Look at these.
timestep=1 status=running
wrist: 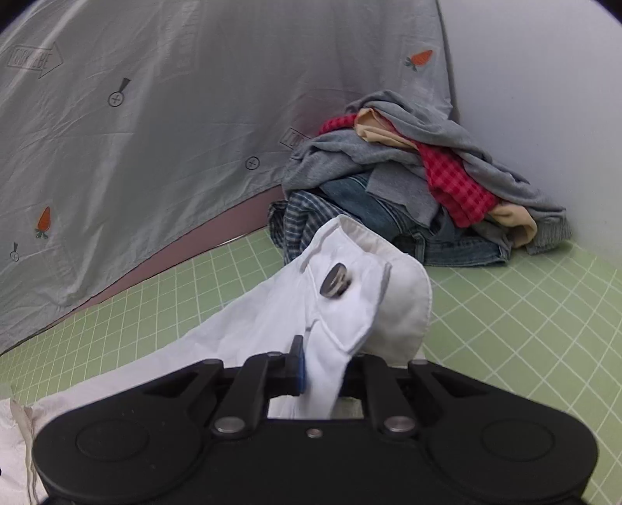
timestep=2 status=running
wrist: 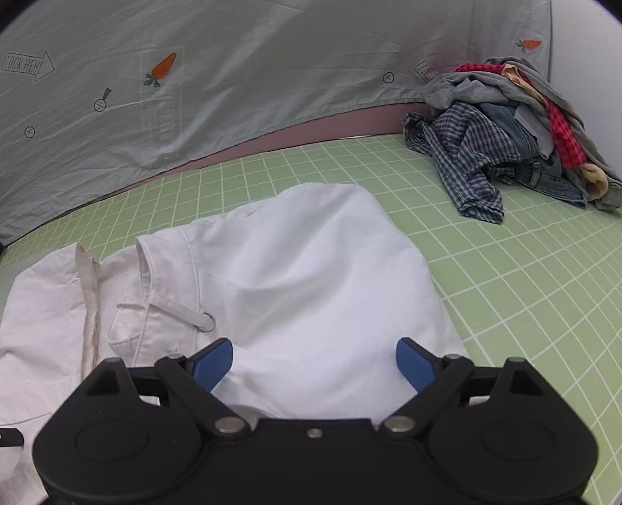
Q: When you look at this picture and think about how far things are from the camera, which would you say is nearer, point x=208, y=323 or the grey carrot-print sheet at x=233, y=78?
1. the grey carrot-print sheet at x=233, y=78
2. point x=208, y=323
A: 2. point x=208, y=323
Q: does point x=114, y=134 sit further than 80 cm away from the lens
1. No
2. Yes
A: 1. No
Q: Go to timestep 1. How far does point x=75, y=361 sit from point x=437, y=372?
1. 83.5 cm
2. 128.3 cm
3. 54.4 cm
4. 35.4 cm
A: 3. 54.4 cm
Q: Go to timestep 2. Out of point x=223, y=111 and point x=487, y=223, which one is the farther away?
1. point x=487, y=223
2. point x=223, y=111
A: 2. point x=223, y=111
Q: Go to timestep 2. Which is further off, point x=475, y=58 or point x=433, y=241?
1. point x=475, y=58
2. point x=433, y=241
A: 1. point x=475, y=58
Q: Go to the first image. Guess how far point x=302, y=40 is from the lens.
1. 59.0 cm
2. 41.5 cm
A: 2. 41.5 cm
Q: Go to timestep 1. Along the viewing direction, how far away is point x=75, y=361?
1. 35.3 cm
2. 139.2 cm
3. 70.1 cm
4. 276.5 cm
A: 1. 35.3 cm
